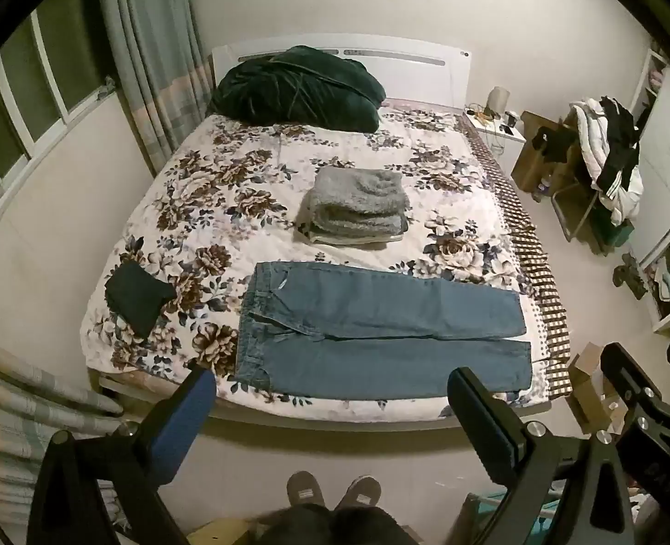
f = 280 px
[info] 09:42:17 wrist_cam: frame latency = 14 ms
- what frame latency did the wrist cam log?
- it logged a frame latency of 14 ms.
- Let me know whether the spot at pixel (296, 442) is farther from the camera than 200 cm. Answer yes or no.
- no
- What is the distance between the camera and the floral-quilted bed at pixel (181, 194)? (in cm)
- 101.2 cm
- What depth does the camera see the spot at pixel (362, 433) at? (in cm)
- 94.1 cm
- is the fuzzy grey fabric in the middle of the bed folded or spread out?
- folded
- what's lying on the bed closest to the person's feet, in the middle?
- a pair of blue jeans
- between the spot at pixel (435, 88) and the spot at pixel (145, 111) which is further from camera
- the spot at pixel (435, 88)
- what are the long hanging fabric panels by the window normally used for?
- they're curtains, used to block light and give privacy.
